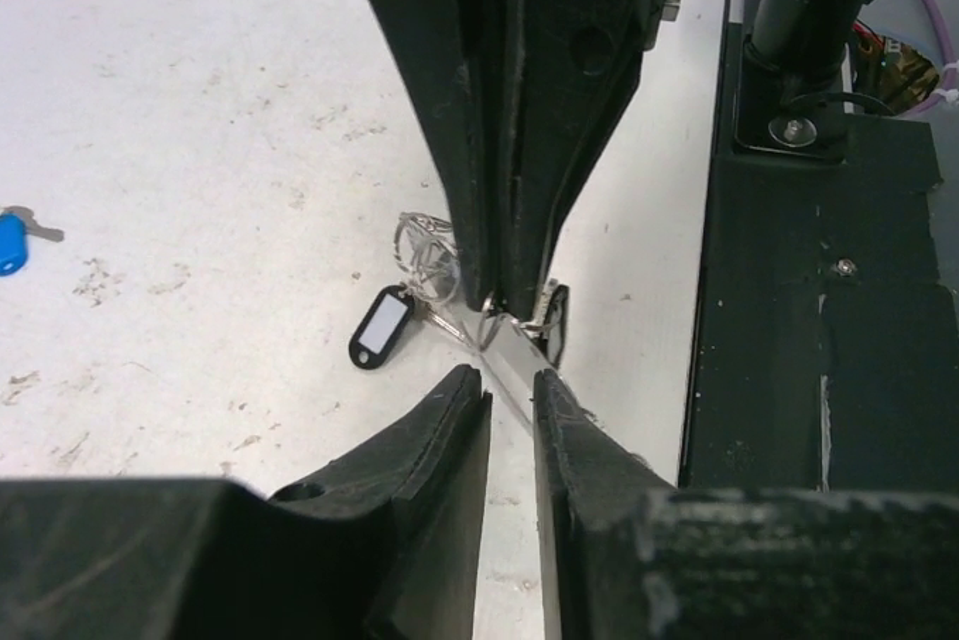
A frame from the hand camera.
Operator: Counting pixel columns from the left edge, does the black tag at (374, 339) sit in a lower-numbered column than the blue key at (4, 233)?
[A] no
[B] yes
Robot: A
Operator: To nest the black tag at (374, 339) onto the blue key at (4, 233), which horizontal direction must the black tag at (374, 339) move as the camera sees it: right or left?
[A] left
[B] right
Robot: A
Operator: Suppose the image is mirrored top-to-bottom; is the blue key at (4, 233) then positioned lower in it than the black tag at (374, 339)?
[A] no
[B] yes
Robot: B
